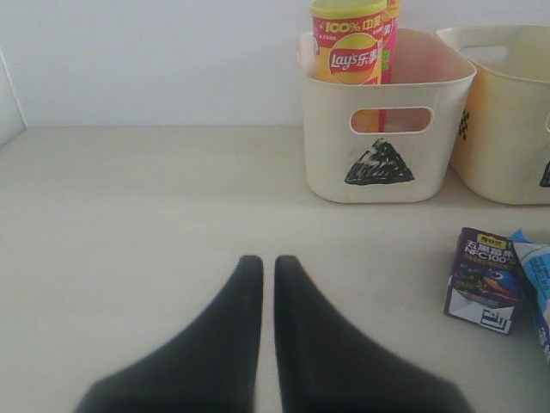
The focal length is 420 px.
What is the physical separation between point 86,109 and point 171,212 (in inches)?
12.63

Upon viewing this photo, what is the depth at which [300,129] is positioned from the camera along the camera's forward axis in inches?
26.69

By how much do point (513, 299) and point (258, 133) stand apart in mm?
440

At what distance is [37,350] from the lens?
13.07 inches

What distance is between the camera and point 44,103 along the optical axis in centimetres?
69.2

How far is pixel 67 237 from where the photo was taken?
454 millimetres

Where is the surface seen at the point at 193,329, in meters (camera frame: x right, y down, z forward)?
(-0.014, 0.026, 0.077)

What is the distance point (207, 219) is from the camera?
47.2cm

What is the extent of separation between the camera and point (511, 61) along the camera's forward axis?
0.614 m

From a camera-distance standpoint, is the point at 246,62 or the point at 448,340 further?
the point at 246,62

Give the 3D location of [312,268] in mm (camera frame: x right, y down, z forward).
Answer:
(37, 76, 399)

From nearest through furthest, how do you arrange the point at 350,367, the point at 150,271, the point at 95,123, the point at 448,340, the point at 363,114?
the point at 350,367 → the point at 448,340 → the point at 150,271 → the point at 363,114 → the point at 95,123

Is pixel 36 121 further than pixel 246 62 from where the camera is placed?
Yes

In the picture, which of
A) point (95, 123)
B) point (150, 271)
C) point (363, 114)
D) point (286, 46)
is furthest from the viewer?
point (95, 123)

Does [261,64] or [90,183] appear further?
[261,64]

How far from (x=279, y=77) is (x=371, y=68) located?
10.21 inches

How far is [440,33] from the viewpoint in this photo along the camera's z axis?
22.62 inches

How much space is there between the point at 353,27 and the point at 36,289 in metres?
0.373

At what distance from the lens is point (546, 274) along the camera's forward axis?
0.310 metres

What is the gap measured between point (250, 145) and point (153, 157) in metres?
0.142

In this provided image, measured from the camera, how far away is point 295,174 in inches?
21.80

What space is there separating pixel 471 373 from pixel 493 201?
241mm

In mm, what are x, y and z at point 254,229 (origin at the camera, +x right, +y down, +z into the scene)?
(-20, 45, 455)
